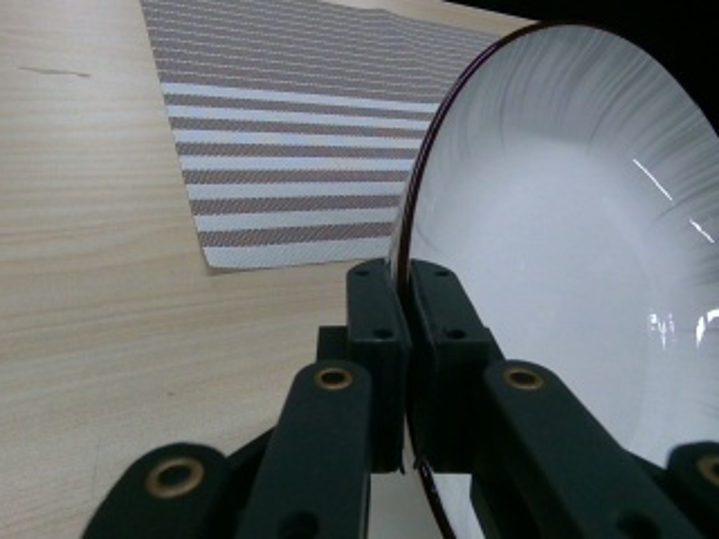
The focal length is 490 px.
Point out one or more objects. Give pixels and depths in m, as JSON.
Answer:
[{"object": "plate", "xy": [603, 270], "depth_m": 0.187}]

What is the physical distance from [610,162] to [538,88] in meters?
0.046

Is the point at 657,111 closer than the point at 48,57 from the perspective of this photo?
Yes

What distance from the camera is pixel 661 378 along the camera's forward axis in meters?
0.188

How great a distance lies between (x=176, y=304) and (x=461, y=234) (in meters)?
0.129

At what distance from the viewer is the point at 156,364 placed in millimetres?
196

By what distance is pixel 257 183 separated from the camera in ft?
0.916

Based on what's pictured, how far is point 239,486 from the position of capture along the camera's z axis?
0.199ft

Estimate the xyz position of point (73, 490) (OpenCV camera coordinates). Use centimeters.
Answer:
(-9.5, 7.4, 16.1)

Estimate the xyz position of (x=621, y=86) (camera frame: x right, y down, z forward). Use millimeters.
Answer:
(99, -69, 183)

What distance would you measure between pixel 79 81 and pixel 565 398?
313mm

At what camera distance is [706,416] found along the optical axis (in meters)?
0.185

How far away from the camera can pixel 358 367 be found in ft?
0.243

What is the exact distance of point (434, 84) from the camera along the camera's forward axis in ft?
1.414

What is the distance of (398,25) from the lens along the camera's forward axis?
482mm

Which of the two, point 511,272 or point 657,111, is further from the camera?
point 657,111

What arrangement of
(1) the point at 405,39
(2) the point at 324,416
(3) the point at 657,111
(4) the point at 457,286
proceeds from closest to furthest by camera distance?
(2) the point at 324,416, (4) the point at 457,286, (3) the point at 657,111, (1) the point at 405,39

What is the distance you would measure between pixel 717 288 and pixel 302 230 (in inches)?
7.62
